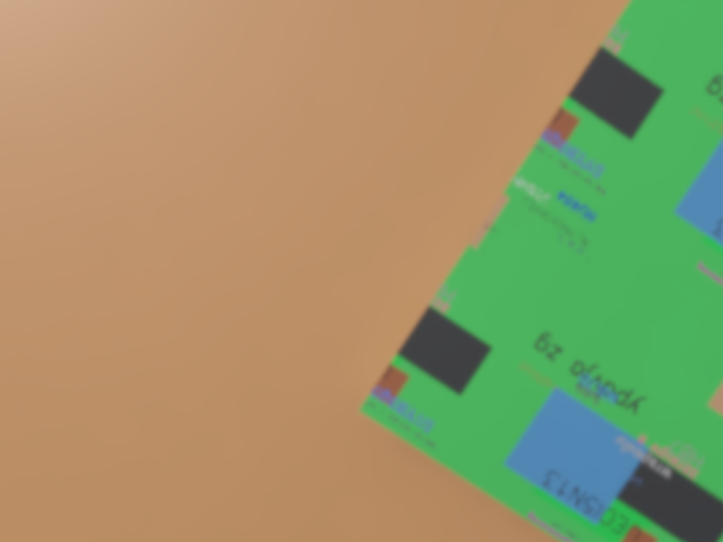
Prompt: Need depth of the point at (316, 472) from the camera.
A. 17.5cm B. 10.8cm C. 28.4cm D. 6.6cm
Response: C

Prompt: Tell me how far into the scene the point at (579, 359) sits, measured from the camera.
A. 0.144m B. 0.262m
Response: B

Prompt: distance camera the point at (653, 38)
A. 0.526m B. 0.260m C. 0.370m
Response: B

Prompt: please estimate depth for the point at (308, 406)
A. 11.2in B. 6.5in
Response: A

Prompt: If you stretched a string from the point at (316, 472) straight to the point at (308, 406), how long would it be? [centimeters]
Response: 1.9cm

